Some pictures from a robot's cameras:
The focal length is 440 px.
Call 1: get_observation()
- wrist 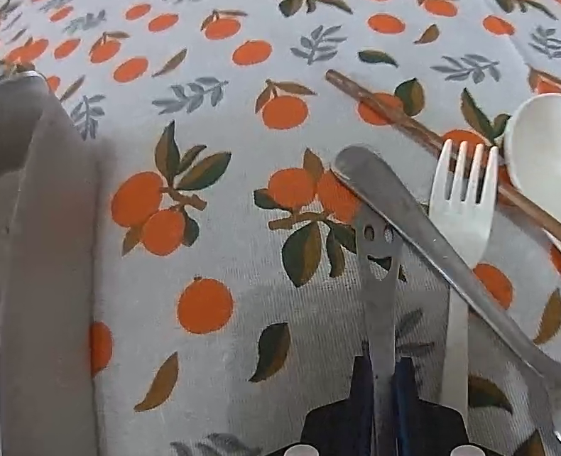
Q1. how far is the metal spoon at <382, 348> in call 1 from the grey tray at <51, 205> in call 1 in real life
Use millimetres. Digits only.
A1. 123

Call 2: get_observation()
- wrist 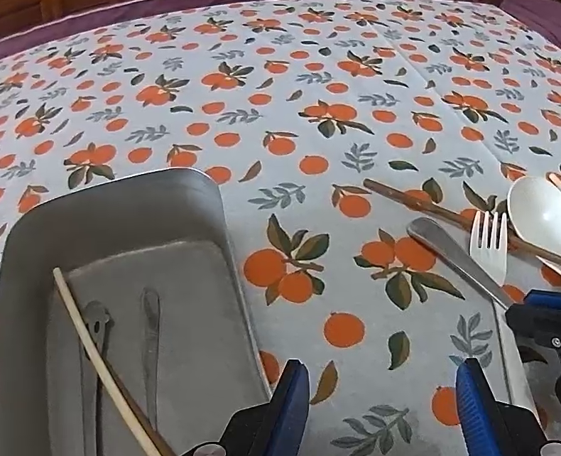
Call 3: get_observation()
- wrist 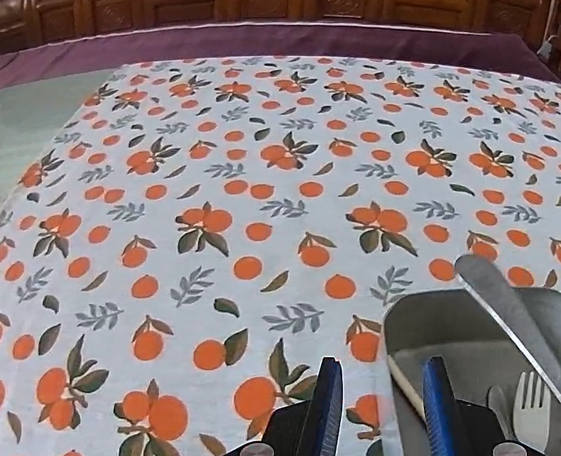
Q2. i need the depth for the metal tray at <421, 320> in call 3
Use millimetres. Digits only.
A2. 232

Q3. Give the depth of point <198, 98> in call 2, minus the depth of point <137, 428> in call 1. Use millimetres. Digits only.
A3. 260

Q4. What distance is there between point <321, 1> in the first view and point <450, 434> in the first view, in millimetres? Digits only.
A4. 245

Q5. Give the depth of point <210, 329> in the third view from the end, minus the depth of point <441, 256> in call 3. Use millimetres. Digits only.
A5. -162

